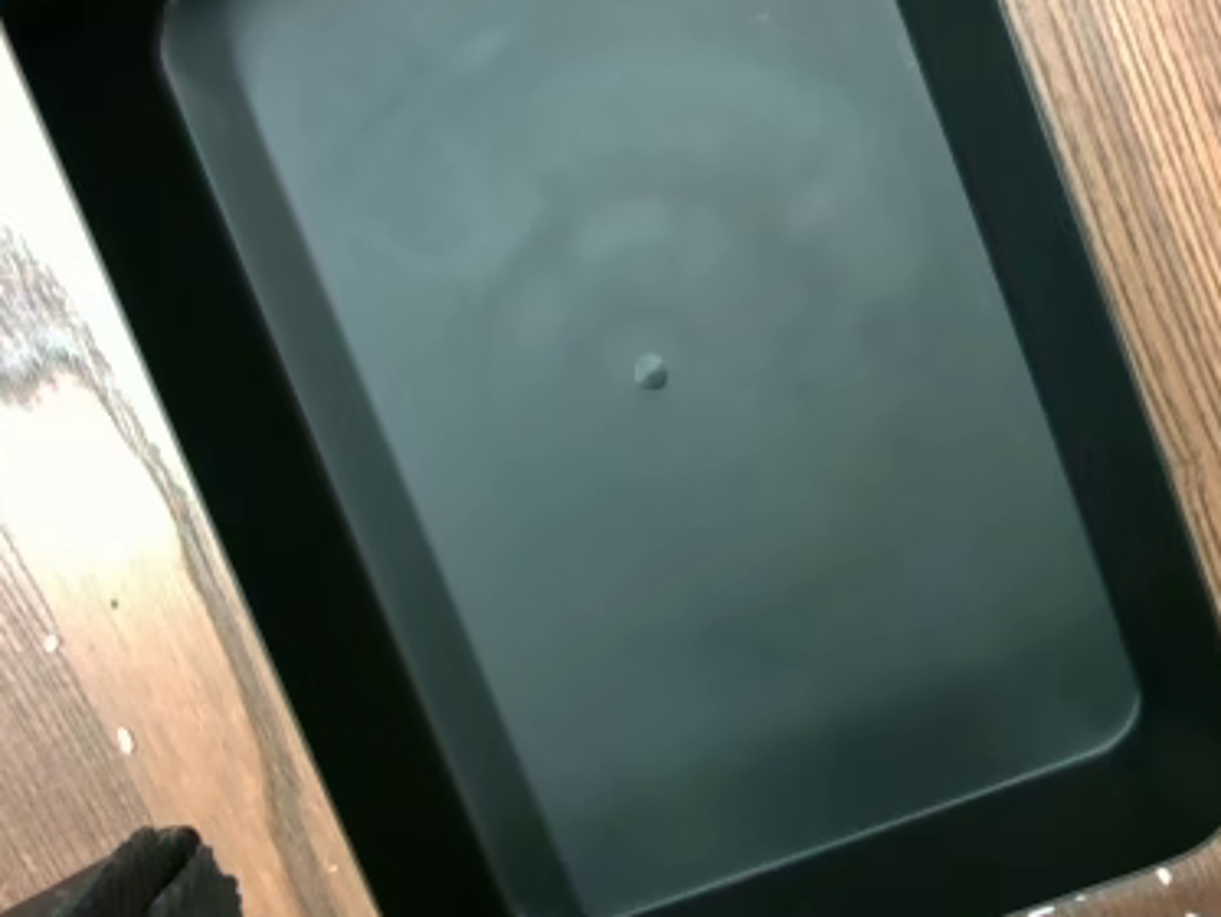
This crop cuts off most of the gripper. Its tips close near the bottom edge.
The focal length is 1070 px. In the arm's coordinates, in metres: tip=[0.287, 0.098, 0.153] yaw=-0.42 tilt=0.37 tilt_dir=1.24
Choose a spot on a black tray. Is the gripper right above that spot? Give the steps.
Black tray: pixel (577, 198)
Going straight down, the gripper lands at: (758, 593)
Gap right in the picture ≈ -0.044 m
Gap up in the picture ≈ 0.093 m
Picture right, in the arm's axes = (cos(yaw), sin(yaw)) = (cos(-0.42), sin(-0.42)) = (0.913, -0.408)
Picture up, in the arm's axes = (-sin(yaw), cos(yaw)) = (0.408, 0.913)
Move = gap right × picture right + gap up × picture up = -0.044 × (0.913, -0.408) + 0.093 × (0.408, 0.913) = (-0.002, 0.103) m
New position = tip + move = (0.287, 0.098) + (-0.002, 0.103) = (0.285, 0.201) m
Length of the move = √((-0.002)² + 0.103²) = 0.103 m
Lined up (within 0.02 m)? 0.103 ≥ 0.02, so no
